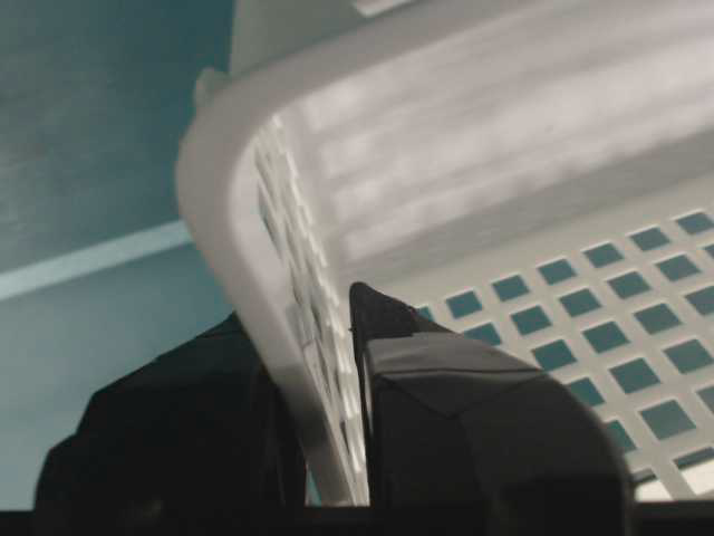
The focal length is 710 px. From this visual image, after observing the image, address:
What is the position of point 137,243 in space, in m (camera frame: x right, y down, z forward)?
(-0.104, -0.010, 0.359)

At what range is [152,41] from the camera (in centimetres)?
31.9

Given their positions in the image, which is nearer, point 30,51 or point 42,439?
point 30,51

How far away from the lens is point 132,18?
0.314 metres

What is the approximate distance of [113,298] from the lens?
1.211ft

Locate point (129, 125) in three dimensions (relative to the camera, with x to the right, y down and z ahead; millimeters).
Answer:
(-101, -65, 333)

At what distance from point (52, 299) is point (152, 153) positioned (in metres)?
0.094

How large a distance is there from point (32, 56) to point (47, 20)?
0.017 metres

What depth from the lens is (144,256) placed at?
0.363m

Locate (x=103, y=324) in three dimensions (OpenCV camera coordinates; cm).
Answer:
(-12.7, 3.2, 37.4)

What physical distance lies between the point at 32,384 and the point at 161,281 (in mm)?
91

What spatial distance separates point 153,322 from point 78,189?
3.20 inches

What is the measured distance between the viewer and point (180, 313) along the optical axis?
0.380m

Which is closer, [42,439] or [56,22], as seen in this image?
[56,22]

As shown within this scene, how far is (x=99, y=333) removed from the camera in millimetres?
376

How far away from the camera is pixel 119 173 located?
342mm

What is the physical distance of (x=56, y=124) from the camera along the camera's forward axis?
1.070 feet

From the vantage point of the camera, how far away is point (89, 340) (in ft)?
1.234

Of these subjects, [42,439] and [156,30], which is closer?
[156,30]

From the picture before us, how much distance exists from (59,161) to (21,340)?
10.0 centimetres

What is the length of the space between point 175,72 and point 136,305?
12.4 centimetres
